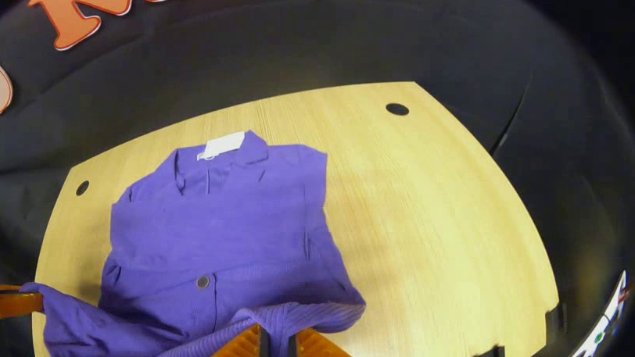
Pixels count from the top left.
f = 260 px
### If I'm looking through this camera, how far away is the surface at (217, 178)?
Roughly 441 millimetres from the viewpoint.

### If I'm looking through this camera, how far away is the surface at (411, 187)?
Roughly 404 millimetres from the viewpoint.

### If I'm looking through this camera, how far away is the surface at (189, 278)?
Roughly 289 millimetres from the viewpoint.

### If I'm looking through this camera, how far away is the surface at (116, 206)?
Roughly 404 millimetres from the viewpoint.

